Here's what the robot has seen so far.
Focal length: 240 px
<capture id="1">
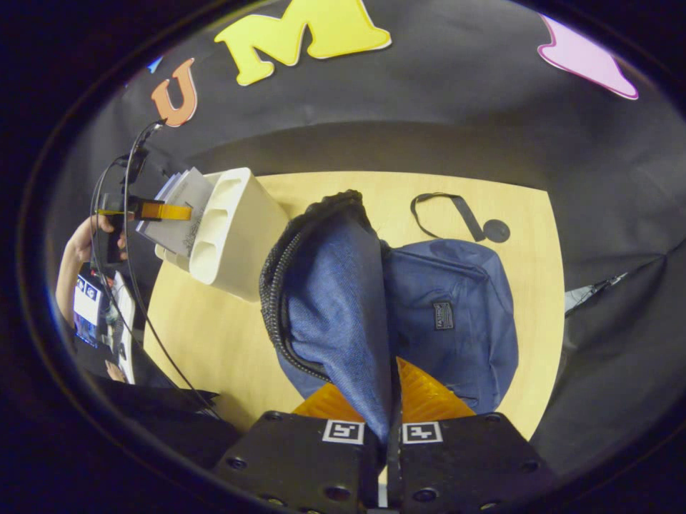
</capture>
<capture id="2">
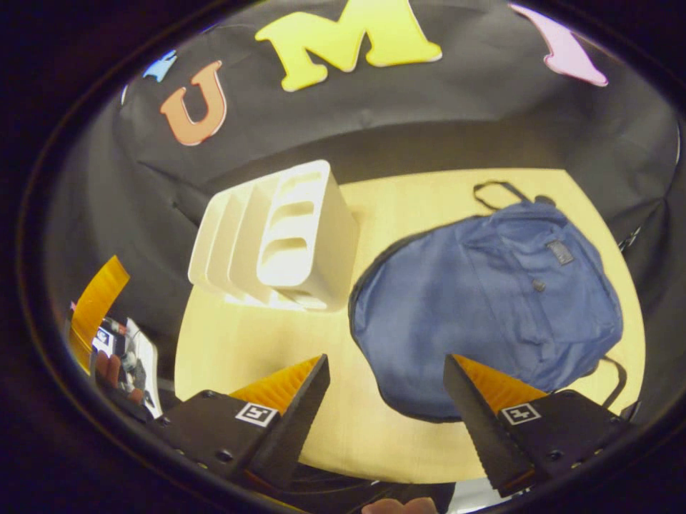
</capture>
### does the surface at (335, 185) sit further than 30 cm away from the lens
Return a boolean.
True

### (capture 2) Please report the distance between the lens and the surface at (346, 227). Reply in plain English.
Relative to the camera, the surface at (346, 227) sits at a depth of 47.2 cm.

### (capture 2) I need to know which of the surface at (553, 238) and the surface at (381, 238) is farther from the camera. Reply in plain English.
Measured from the camera, the farther of the surface at (553, 238) and the surface at (381, 238) is the surface at (381, 238).

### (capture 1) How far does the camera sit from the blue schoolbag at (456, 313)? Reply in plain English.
The camera is separated from the blue schoolbag at (456, 313) by 32.2 cm.

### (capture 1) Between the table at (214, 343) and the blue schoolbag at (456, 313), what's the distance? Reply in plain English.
The distance separating the table at (214, 343) and the blue schoolbag at (456, 313) is roughly 58.1 cm.

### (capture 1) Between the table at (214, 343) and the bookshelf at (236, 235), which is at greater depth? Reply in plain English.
Comparing the bookshelf at (236, 235) and the table at (214, 343), the more distant object is the table.

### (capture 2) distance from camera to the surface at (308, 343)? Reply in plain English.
As far as I can tell, the surface at (308, 343) is 44.5 cm from the camera.

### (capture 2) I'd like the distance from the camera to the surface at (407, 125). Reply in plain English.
The camera is separated from the surface at (407, 125) by 43.8 cm.

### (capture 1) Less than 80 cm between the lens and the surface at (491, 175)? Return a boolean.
True

